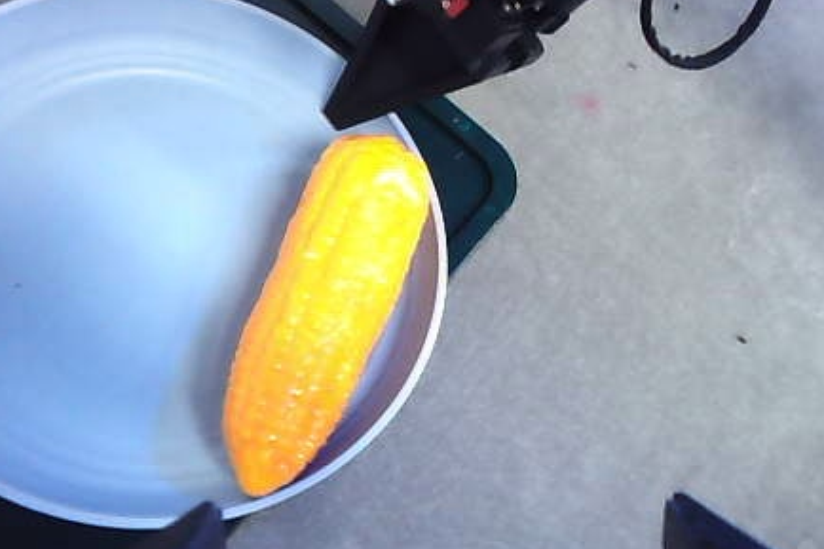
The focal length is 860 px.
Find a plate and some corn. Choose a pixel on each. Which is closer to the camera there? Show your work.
Plate: pixel (73, 185), depth ≈ 32.9 cm
Corn: pixel (329, 295), depth ≈ 29.0 cm
Compare the depths: 29.0 < 32.9
Answer: corn
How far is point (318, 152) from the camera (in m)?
0.360
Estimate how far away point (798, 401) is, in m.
0.396
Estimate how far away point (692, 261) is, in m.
0.408
